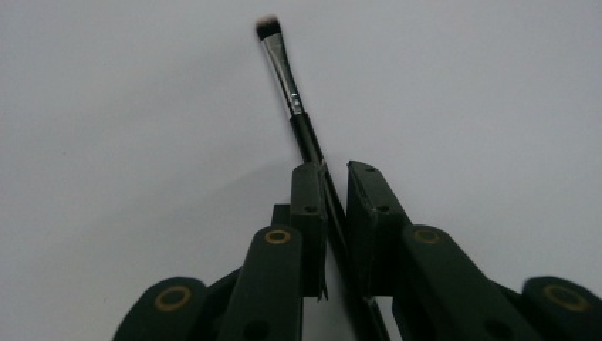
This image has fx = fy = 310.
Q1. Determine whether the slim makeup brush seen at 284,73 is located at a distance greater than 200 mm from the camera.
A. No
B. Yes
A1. A

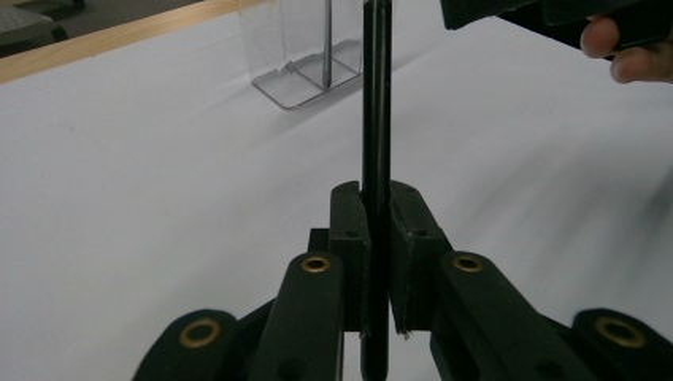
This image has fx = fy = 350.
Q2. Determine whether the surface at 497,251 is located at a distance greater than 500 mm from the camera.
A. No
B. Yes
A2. A

